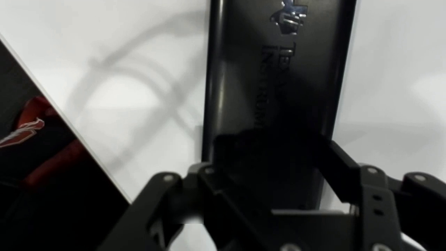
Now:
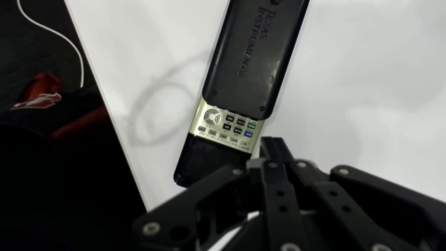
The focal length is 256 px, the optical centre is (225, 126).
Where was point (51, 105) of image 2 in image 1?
[30, 137]
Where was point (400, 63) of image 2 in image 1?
out of view
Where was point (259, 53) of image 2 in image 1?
out of view
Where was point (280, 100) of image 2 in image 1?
[359, 30]
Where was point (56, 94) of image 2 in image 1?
[39, 120]
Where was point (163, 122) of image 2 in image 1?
[163, 126]
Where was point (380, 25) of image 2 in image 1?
out of view
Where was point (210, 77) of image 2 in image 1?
[221, 21]
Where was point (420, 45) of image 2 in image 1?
out of view
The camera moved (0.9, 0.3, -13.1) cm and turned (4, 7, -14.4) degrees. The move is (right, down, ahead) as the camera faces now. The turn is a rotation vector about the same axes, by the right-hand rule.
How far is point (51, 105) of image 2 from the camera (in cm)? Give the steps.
Match in image 1: (30, 137)
Lens distortion: small
Without the rotation = (30, 137) rotated by (-4, -7, 14.4) degrees = (-23, 98)
Shift in x = -23 - 51 = -74 px
Pixels from centre = -23 - 225 = -248 px
Depth = (focal length * move right - pixels from centre * move ahead) / shift = (256 * 0.9 - (-248) * (-13.1)) / (-74) = (230.4 - 3248.8) / (-74) = -3018.4 / (-74) = 40.8 cm
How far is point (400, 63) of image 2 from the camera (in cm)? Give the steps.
Match in image 1: out of view, so can't triangulate
Depth by eye: about 30.8 cm
